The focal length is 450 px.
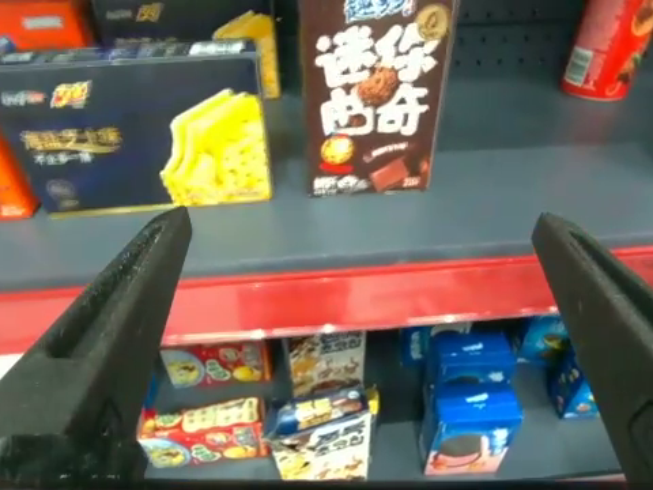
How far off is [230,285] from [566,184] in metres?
0.264

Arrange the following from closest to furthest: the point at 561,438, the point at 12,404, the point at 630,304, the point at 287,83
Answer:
the point at 12,404, the point at 630,304, the point at 287,83, the point at 561,438

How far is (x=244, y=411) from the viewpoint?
0.542m

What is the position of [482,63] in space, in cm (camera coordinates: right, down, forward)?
(17.5, -20.4, 50.4)

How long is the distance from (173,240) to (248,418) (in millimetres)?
477

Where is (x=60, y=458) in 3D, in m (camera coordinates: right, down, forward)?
(-0.038, 0.031, 0.064)

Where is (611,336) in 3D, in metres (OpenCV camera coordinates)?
(0.056, 0.018, 0.087)

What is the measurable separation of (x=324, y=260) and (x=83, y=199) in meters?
0.171

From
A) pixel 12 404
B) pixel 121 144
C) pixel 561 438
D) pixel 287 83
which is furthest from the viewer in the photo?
pixel 561 438

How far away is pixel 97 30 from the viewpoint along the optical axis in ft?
1.348

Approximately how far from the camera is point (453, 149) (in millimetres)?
385

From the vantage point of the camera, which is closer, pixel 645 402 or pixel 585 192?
pixel 645 402

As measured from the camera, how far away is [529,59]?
506 millimetres

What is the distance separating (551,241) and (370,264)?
0.578 ft

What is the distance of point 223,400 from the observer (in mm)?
606

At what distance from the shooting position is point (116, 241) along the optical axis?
29.3cm

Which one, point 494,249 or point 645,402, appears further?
point 494,249

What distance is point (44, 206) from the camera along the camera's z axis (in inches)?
12.06

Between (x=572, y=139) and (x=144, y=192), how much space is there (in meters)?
0.359

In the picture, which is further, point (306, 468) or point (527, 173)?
point (306, 468)

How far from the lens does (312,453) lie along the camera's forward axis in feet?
1.594

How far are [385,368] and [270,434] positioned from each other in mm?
243

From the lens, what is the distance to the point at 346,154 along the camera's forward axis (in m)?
0.308
